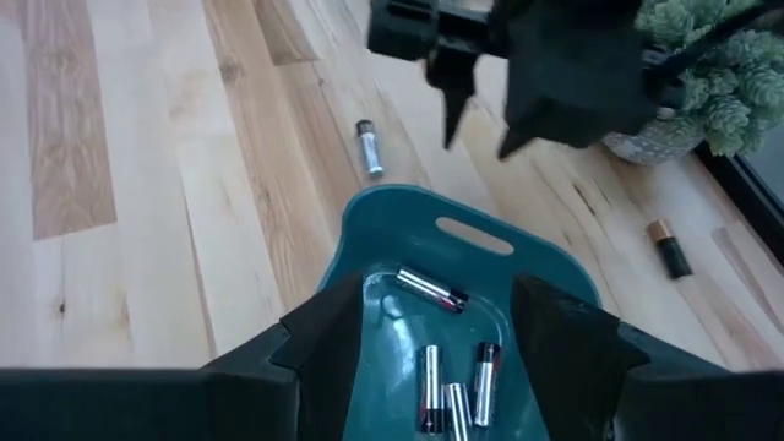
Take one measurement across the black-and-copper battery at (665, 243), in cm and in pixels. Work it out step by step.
True size ≈ 4.9 cm
Edges: (655, 222), (682, 275)
Size in pixels = √((682 - 655)² + (275 - 222)²) = 59 px
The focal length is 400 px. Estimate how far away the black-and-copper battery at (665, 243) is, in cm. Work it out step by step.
Distance = focal length · true size / size in pixels = 400 · 4.9 / 59 = 33.2 cm
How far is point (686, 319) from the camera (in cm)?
30.2
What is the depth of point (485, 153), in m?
0.339
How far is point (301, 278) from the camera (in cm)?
26.7
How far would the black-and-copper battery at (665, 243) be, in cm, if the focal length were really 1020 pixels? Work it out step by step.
Distance = focal length · true size / size in pixels = 1020 · 4.9 / 59 = 84.7 cm
